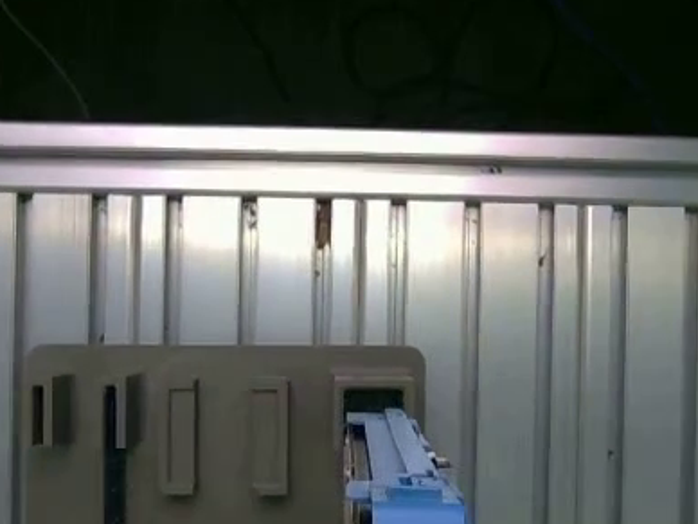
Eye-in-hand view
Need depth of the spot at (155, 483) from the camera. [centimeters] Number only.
36.4
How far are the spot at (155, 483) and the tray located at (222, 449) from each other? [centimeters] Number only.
3.9
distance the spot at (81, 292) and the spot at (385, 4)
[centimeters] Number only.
98.6
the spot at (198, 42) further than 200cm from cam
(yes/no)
No
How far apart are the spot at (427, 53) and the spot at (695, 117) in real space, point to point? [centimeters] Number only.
47.3
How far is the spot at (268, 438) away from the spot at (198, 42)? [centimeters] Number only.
101.0
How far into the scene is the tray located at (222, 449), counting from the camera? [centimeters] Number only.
36.4
